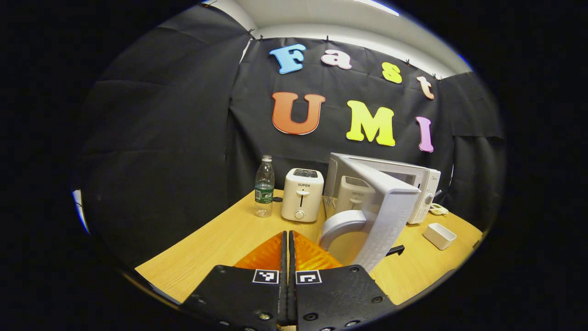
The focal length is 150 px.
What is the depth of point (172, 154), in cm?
48.7
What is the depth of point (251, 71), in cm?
73.9
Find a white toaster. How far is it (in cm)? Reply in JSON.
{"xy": [305, 182], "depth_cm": 40.7}
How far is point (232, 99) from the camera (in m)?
0.749
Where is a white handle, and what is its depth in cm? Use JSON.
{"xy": [346, 225], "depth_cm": 12.2}
